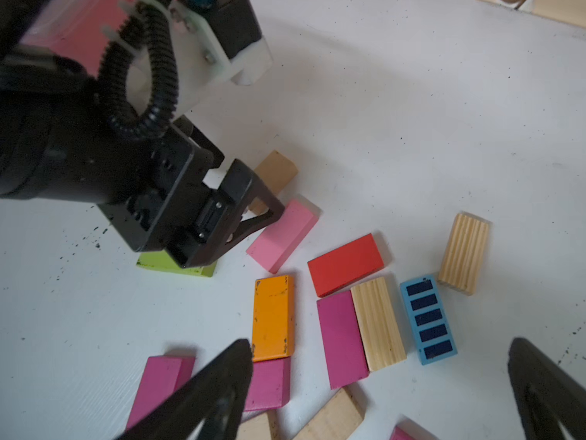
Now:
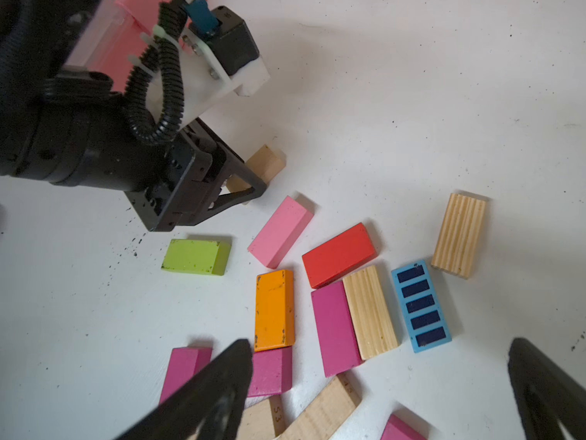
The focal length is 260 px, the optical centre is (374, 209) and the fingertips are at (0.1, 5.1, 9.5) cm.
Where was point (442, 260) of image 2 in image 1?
[449, 276]
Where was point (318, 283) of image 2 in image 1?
[324, 291]
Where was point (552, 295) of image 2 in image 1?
[543, 314]
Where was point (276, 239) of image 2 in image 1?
[279, 243]
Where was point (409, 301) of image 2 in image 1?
[418, 314]
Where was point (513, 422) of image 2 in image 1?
[512, 427]
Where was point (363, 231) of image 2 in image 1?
[371, 242]
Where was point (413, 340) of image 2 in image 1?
[422, 353]
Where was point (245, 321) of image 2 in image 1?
[238, 328]
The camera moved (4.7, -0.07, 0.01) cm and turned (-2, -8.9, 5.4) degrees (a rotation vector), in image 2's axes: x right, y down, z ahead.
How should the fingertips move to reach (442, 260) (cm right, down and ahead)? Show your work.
In image 1: (449, 276)
Lens distortion: small
With the camera's turn undone = (449, 276) rotated by (2, 8.9, -5.4) degrees = (500, 261)
Parallax in x = 500 - 442 = 58 px
Pixels from centre = 500 - 374 = 126 px
Depth = (focal length × move right - pixels from centre × move ahead) / parallax = (260 × 4.7 - 126 × 0.01) / 58 = (1222 - 1.26) / 58 = 1220.74 / 58 = 21.0 cm
Right of the camera ≈ 5.4 cm
Down from the camera ≈ 3.9 cm
Offset = (right, down, depth) - fingertips = (5.4, 3.9, 21.0) - (0.1, 5.1, 9.5) = (5.3, -1.2, 11.5) cm
Between the fingers? no
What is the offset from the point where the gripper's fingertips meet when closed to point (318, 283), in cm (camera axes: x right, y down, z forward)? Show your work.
In image 1: (324, 291)
Lens distortion: small
With the camera's turn undone = (324, 291) rotated by (2, 8.9, -5.4) degrees = (372, 282)
Parallax in x = 372 - 318 = 54 px
Pixels from centre = 372 - 374 = -2 px
Depth = (focal length × move right - pixels from centre × move ahead) / parallax = (260 × 4.7 - (-2) × 0.01) / 54 = (1222 - (-0.02)) / 54 = 1222.02 / 54 = 22.6 cm
Right of the camera ≈ -4.9 cm
Down from the camera ≈ 6.0 cm
Offset = (right, down, depth) - fingertips = (-4.9, 6.0, 22.6) - (0.1, 5.1, 9.5) = (-5.0, 0.9, 13.1) cm
Between the fingers? no
